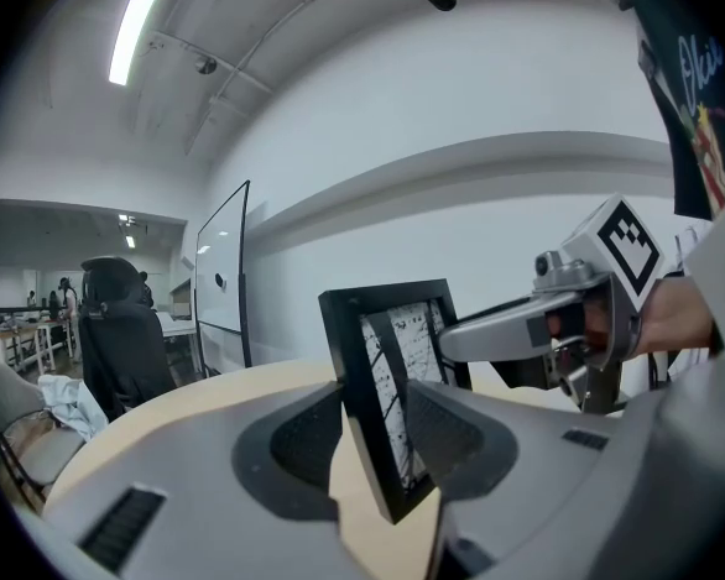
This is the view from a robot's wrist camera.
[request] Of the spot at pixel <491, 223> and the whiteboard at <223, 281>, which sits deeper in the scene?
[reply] whiteboard at <223, 281>
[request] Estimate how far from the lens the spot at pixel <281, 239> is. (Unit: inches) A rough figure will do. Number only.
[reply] 49
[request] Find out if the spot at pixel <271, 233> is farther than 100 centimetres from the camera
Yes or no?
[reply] yes
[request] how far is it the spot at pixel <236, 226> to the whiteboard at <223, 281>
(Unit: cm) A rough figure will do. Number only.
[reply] 38
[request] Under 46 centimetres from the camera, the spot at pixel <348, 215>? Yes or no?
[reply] no
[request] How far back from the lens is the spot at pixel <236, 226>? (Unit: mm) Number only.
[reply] 1008
